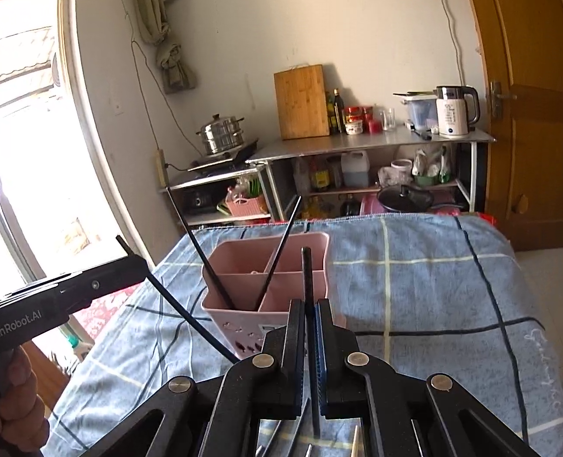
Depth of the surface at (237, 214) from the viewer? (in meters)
1.50 m
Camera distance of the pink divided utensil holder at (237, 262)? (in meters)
0.35 m
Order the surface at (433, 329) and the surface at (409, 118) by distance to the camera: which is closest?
the surface at (433, 329)
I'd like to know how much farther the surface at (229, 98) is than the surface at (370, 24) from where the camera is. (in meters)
0.50 m
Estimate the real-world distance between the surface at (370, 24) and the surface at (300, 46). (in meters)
0.44 m
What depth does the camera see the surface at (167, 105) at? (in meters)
1.55 m
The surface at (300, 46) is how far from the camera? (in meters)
1.34 m
